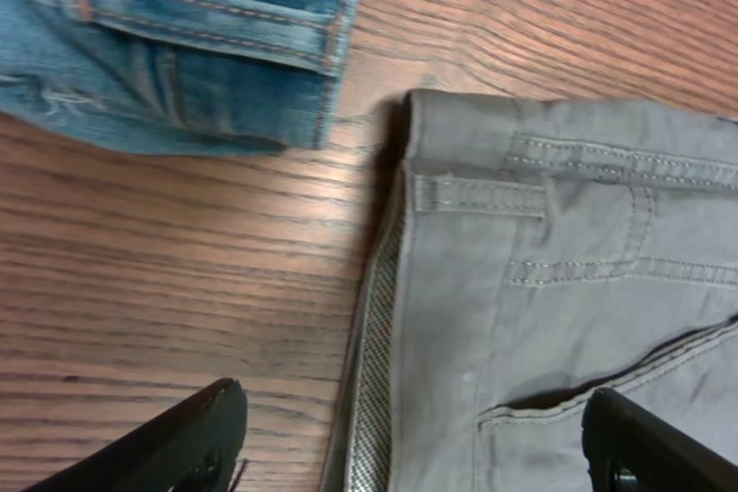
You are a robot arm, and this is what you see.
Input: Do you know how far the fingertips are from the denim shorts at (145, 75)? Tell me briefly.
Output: Approximately 3.7 in.
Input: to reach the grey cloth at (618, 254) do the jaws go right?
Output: Yes
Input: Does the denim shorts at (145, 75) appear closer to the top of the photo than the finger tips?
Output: Yes.
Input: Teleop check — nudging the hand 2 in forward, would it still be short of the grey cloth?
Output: Yes
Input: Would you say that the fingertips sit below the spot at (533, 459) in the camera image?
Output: No.
